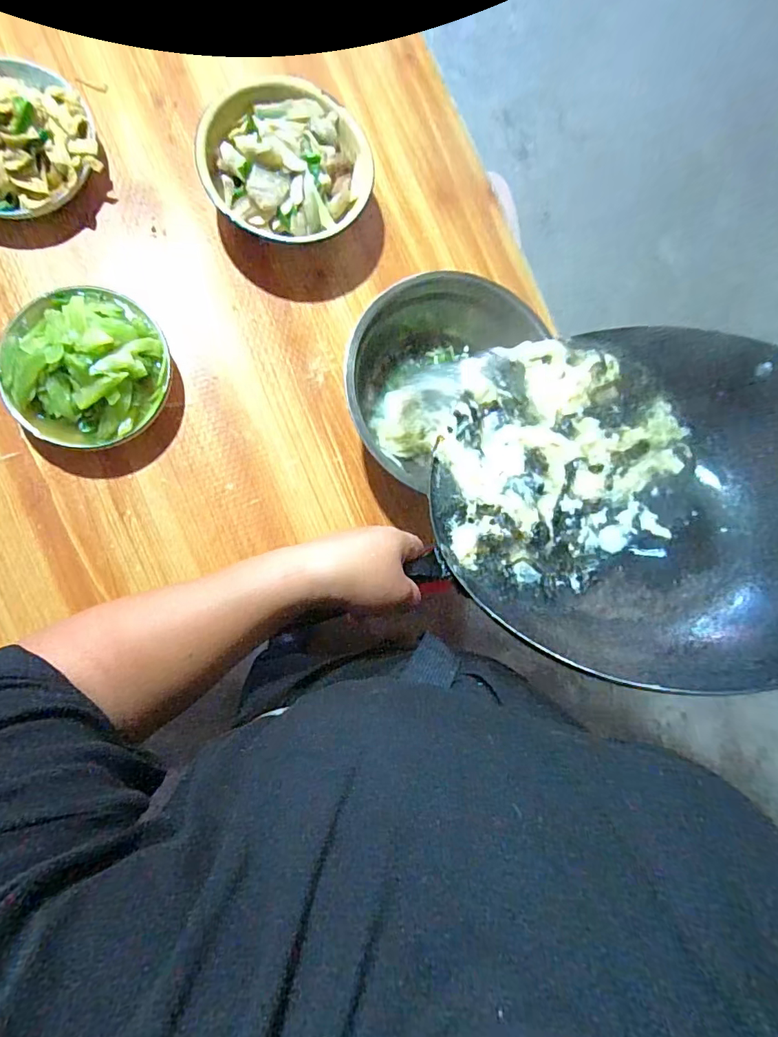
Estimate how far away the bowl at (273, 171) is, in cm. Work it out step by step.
Endpoints: (194, 158), (374, 159)
Real span ≈ 20.8 cm
Apparent span = √((374 − 194)² + (159 − 158)²) = 180 px
Focal length ≈ 480 px
Distance = focal length × real span ÷ apparent span = 480 × 20.8 ÷ 180 = 55.5 cm
